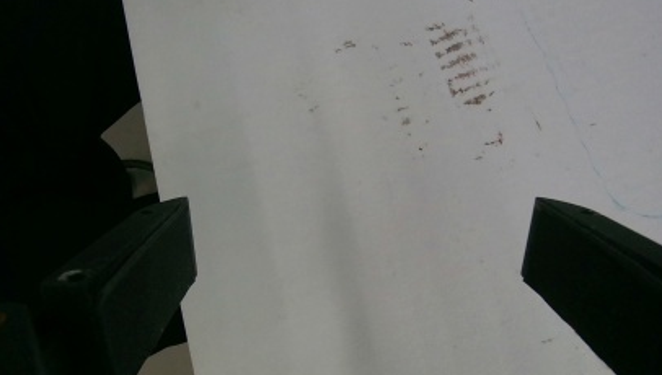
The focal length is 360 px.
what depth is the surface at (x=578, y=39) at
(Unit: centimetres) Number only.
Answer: 27.2
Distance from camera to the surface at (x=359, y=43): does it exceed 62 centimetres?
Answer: No
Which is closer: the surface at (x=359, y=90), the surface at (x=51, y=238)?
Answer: surface at (x=359, y=90)
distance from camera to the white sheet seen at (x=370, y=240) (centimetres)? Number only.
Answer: 24.1
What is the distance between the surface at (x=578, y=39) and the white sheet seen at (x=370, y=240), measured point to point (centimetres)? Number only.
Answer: 22.1
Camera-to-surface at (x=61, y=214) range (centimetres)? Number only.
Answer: 38.9
